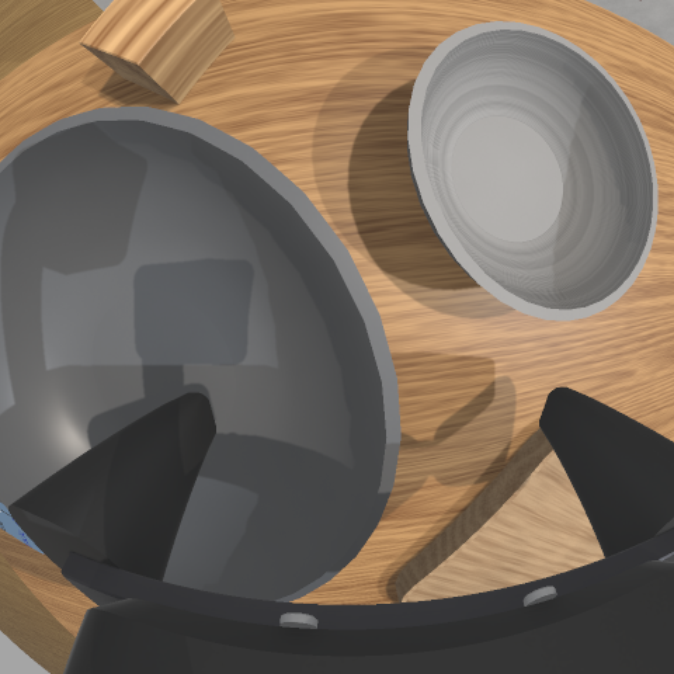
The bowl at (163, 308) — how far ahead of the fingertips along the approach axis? 1.6cm
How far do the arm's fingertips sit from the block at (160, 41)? 12.2cm
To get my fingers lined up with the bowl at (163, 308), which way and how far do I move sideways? left 6.9cm
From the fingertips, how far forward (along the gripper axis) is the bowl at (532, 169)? 3.4cm
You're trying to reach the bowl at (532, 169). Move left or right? right
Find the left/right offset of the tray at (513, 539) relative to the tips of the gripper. right 7.0cm
